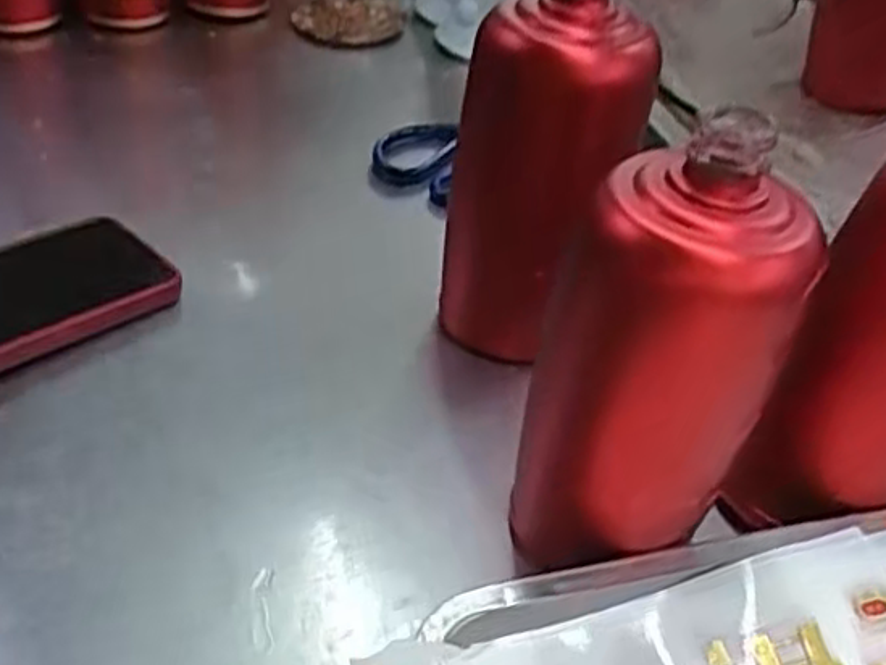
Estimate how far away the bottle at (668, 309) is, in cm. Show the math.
Opposite edges: (754, 109), (560, 569)
True size ~ 18.9 cm
Size in the image = sqrt((754 - 560)**2 + (569 - 109)**2) = 499 px
Focal length ~ 1030 px
Distance from the camera = focal length * true size / size in the image = 1030 * 18.9 / 499 = 39.0 cm
